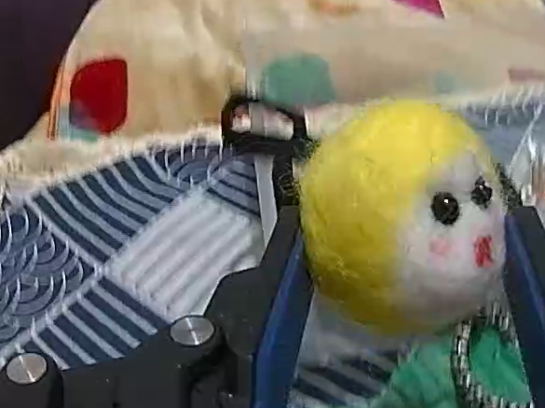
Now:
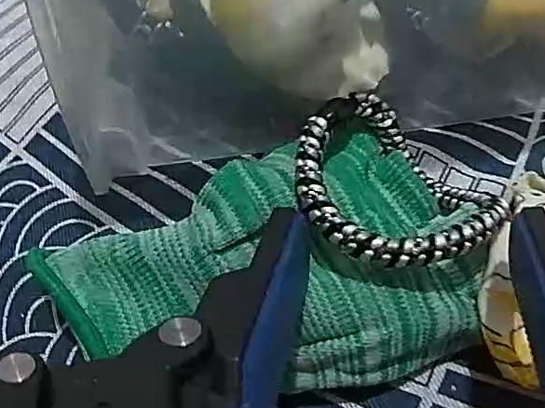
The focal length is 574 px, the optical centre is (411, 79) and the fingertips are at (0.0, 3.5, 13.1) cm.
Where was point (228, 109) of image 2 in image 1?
[381, 311]
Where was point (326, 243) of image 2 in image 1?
out of view
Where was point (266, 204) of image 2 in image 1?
[436, 388]
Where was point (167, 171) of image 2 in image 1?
[340, 360]
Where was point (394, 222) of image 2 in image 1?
[517, 390]
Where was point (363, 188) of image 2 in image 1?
[497, 370]
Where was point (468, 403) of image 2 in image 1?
out of view
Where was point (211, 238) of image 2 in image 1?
out of view
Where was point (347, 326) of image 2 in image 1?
out of view
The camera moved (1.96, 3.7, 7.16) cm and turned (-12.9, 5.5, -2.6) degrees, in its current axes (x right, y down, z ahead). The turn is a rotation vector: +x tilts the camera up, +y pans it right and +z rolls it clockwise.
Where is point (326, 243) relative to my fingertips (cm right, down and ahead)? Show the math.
In image 1: out of view, so can't triangulate
Depth ≈ 12.4 cm
Right of the camera ≈ -1.9 cm
Down from the camera ≈ 3.7 cm
Offset = (right, down, depth) − fingertips = (-1.9, 3.7, 12.4) − (0.0, 3.5, 13.1) = (-1.9, 0.2, -0.7) cm
Between the fingers? yes
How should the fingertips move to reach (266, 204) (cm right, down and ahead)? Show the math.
In image 1: (436, 388)
Lens distortion: significant, but it mostly cancels in the depth
Corrected for the turn = (436, 388) rotated by (12.9, -5.5, 2.6) degrees = (371, 237)
Parallax in x = 371 − 266 = 105 px
Pixels from centre = 371 − 411 = -40 px
Depth = (focal length × move right − pixels from centre × move ahead) / parallax = (574 × 1.96 − (-40) × 7.16) / 105 = (1125.04 − (-286.4)) / 105 = 1411.44 / 105 = 13.4 cm
Right of the camera ≈ -3.6 cm
Down from the camera ≈ 3.1 cm
Offset = (right, down, depth) − fingertips = (-3.6, 3.1, 13.4) − (0.0, 3.5, 13.1) = (-3.6, -0.4, 0.3) cm
Between the fingers? maybe
